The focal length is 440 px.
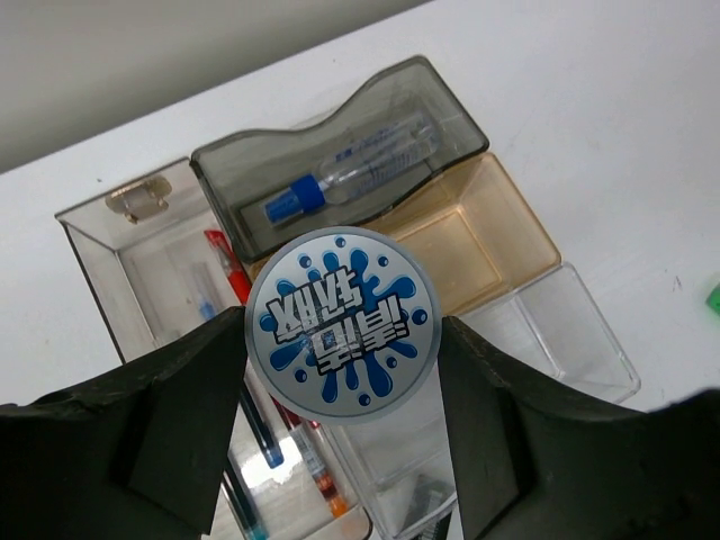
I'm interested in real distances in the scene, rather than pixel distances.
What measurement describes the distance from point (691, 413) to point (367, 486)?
26.3 centimetres

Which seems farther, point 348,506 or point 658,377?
point 658,377

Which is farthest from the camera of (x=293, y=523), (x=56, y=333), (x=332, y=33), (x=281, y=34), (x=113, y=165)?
(x=332, y=33)

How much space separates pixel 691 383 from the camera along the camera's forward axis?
11.90 inches

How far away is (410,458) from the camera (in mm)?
278

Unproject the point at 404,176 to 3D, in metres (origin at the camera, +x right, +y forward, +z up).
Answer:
(0.031, 0.314, 0.069)

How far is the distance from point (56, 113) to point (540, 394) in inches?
14.15

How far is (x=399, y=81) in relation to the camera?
0.952 feet

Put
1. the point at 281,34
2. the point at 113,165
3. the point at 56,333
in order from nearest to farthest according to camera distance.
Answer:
1. the point at 56,333
2. the point at 113,165
3. the point at 281,34

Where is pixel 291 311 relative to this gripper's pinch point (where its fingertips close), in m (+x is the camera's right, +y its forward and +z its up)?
(-0.016, -0.008, 0.005)

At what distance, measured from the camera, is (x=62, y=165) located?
1.037 ft

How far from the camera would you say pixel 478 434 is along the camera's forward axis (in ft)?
0.313

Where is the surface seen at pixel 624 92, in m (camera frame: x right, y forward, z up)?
(0.219, 0.361, 0.150)

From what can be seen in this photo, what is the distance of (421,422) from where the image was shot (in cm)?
28.4

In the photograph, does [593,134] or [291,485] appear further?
[593,134]

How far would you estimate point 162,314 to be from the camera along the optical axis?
29.2 centimetres

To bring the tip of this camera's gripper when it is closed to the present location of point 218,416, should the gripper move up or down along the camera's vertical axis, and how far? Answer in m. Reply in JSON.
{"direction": "down", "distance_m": 0.021}

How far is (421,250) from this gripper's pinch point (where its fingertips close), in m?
0.174

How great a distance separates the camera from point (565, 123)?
0.350 m

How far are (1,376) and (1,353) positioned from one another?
0.014 meters

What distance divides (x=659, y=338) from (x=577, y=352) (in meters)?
0.063

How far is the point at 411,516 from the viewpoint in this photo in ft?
0.868

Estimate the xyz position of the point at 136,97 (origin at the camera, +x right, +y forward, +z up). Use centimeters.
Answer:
(-16.7, 32.7, 13.2)

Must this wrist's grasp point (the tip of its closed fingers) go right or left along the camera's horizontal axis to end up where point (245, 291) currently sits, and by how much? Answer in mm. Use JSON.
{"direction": "left", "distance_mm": 69}

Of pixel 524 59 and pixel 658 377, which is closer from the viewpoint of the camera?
pixel 658 377

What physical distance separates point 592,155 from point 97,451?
1.231 ft

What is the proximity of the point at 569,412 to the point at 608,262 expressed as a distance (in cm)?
29.6
